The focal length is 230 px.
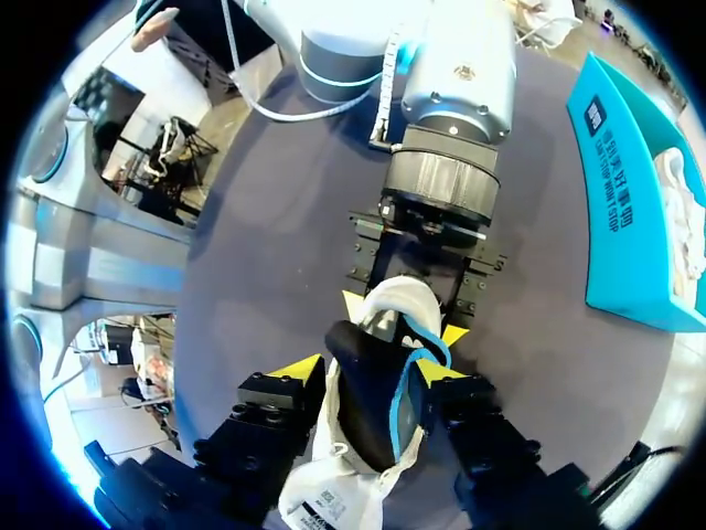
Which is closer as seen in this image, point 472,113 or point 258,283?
point 472,113

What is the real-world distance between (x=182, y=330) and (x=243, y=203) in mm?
274

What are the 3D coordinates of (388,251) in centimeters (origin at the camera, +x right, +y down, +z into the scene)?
(2.3, -2.3, 26.0)

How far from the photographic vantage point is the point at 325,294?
270 millimetres

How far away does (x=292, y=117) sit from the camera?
1.073 feet

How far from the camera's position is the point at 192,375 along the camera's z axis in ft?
1.030

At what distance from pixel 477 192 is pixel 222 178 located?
17.64 inches

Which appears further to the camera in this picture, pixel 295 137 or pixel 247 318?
pixel 295 137

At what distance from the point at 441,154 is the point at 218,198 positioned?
1.344ft

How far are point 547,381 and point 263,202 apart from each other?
45.8cm

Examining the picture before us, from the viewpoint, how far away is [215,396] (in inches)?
11.55

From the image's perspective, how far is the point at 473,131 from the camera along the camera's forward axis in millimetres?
136

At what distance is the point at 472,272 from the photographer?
175mm

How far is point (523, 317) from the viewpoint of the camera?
0.212m

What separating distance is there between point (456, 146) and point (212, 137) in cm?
258.5

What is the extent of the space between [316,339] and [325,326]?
2.1 cm

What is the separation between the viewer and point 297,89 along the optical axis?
14.01 inches

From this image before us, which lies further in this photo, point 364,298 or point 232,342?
point 232,342

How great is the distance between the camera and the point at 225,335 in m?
0.302

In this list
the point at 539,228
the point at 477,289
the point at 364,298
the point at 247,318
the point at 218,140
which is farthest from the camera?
the point at 218,140

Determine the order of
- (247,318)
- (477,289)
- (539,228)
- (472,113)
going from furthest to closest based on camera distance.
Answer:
(247,318)
(539,228)
(477,289)
(472,113)

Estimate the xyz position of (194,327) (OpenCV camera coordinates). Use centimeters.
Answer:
(-31.3, 10.1, 32.4)

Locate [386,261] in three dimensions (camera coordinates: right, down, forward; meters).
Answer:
(0.020, -0.011, 0.259)
